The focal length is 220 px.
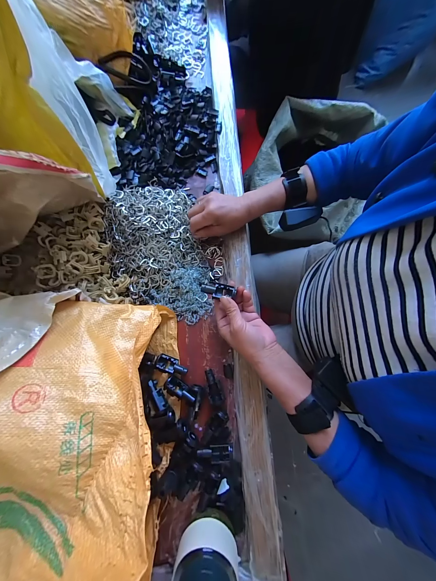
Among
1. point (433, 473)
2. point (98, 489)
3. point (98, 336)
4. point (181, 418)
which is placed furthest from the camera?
point (181, 418)

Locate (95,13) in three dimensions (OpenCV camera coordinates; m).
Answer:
(-0.217, -0.490, 0.385)

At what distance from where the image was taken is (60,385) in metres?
0.238

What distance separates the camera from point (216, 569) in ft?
0.795

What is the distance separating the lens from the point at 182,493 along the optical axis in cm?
31.2

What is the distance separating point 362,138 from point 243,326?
1.065ft

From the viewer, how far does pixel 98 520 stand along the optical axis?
0.196 meters

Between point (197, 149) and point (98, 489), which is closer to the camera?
point (98, 489)

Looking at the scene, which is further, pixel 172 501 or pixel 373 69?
pixel 373 69

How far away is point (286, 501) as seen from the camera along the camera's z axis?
940mm

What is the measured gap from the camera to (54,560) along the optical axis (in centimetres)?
18.7

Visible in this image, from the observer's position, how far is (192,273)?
38.3 cm

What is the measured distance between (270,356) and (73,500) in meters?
0.254

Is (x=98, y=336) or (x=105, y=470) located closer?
(x=105, y=470)

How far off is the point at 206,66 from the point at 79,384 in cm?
69.6

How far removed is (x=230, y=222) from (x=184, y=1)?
2.105ft

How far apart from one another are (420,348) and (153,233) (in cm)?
37.6

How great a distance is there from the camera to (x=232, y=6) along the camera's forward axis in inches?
25.78

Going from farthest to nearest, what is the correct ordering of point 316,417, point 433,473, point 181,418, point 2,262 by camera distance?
point 2,262, point 181,418, point 316,417, point 433,473

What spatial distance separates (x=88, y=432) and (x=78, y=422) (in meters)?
0.015

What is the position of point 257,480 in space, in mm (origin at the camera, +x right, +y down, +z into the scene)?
(57, 275, 314)

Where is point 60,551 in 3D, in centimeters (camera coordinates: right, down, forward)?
(-13.8, 22.9, 19.1)

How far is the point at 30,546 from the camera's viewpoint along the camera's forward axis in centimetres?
20.2
